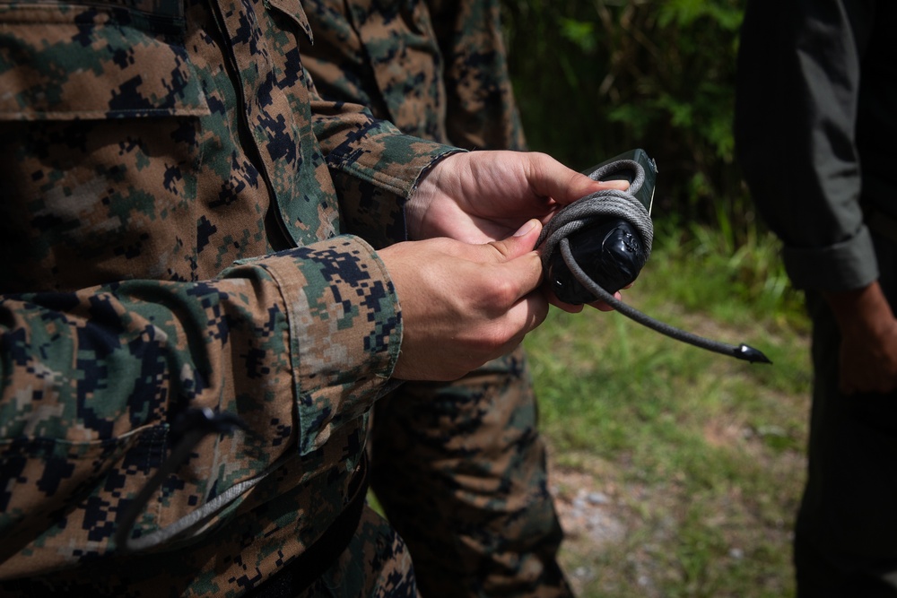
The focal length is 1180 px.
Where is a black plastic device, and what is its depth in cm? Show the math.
Location: (607, 240)
Opposite edges: (575, 303), (648, 156)
Span in the image = √((648 - 575)² + (303 - 156)²) = 164 px
Actual span ≈ 11.5 cm
Depth = focal length × actual span / span in the image = 1180 × 11.5 / 164 = 82.7 cm
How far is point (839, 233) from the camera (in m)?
1.193
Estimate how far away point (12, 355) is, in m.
0.677
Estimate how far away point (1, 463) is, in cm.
67.8
